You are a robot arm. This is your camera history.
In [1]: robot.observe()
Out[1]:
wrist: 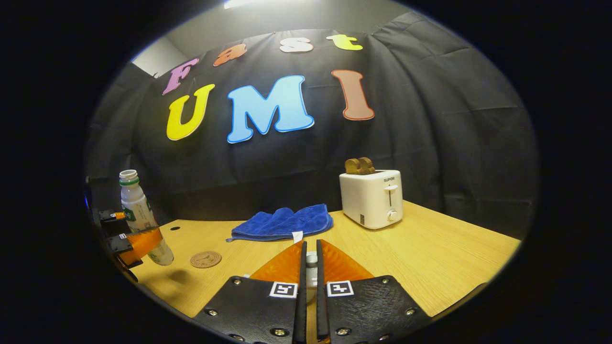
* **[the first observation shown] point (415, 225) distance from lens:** 31.3 cm
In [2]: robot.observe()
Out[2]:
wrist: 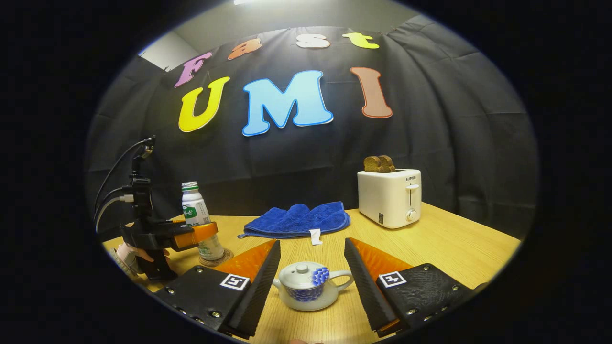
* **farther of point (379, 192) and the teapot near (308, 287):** Point (379, 192)
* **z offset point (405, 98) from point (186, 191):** 34.9 cm
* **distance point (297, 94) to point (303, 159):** 33.1 cm
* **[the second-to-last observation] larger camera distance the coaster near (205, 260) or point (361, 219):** Point (361, 219)
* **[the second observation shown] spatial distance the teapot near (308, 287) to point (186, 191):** 28.9 cm
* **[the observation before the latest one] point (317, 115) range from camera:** 61.7 cm
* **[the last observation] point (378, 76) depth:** 59.1 cm
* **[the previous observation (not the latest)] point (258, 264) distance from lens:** 27.1 cm
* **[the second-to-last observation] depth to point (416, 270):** 15.2 cm
